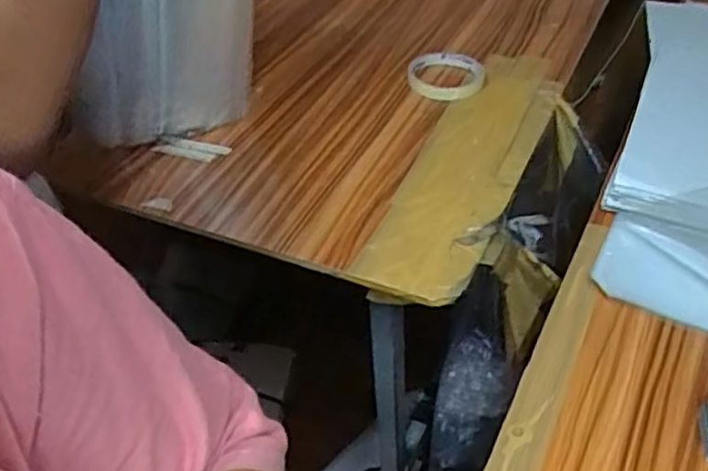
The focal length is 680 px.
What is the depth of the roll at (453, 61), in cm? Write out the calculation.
Opposite edges: (406, 76), (485, 76)
Actual size ≈ 8.7 cm
Apparent size = 485 − 406 = 79 px
Distance = focal length × actual size / apparent size = 680 × 8.7 / 79 = 74.9 cm
